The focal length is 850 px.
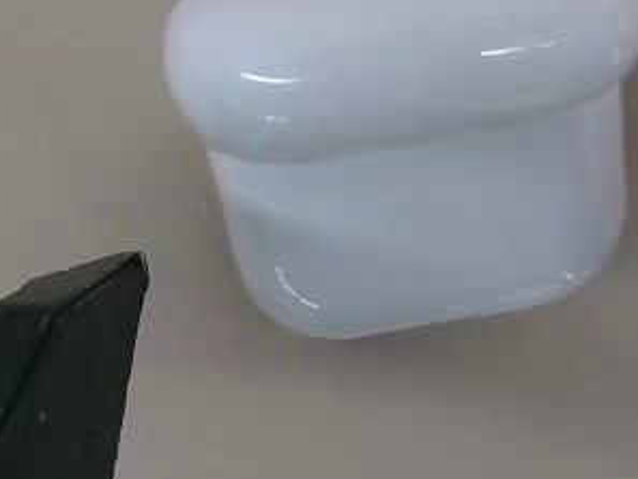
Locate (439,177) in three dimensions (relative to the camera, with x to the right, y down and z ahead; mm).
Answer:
(15, -8, 104)

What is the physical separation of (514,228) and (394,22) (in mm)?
34

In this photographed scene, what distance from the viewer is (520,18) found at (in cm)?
8.6

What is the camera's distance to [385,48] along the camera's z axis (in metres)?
0.087

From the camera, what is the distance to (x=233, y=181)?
0.340 ft

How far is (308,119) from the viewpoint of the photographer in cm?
9.0

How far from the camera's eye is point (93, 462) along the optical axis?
0.082 m

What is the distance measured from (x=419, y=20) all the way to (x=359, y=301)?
1.58 inches

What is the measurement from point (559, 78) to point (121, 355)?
56 millimetres

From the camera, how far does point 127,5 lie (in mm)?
108

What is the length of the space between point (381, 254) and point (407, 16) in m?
0.033

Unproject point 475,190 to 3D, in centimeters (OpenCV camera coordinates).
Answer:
(2.0, -0.6, 10.5)

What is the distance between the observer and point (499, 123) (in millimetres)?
95

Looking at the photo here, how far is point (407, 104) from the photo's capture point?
90mm

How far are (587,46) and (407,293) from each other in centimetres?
4.0

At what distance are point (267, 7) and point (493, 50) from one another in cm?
2.4

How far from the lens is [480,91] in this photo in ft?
0.293

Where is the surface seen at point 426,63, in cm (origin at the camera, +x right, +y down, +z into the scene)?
(1.1, -1.8, 8.7)
